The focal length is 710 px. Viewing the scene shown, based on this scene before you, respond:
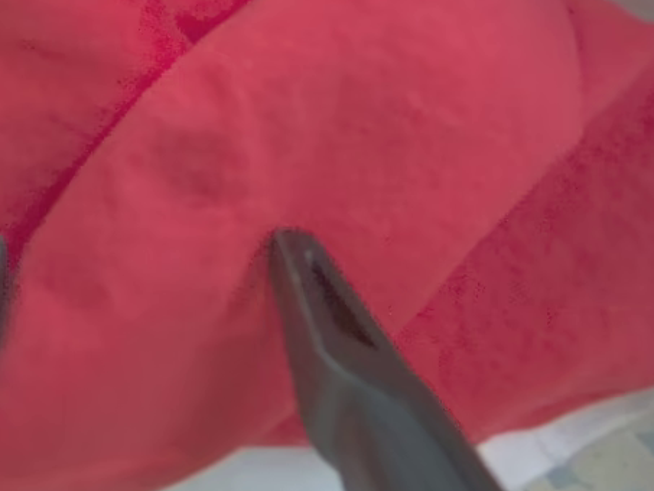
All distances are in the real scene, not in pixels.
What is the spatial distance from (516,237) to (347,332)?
4.4 cm

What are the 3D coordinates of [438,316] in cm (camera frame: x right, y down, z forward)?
(1.7, 1.1, 11.8)

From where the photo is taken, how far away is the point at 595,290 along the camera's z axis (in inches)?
4.42

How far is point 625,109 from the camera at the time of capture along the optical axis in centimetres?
11.4

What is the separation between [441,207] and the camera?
0.103m

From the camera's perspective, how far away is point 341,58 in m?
0.093

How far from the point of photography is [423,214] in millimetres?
103

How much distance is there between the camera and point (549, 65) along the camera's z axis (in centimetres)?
10.3

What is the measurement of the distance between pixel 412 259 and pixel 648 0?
2.55 inches

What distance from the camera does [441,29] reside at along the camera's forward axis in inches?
3.74

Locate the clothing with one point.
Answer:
(163, 107)

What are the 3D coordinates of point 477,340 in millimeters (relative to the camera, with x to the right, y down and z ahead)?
(22, 14, 116)

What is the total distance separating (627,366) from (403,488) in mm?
59

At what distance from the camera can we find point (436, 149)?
9.9 centimetres

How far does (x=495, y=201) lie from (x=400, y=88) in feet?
0.072
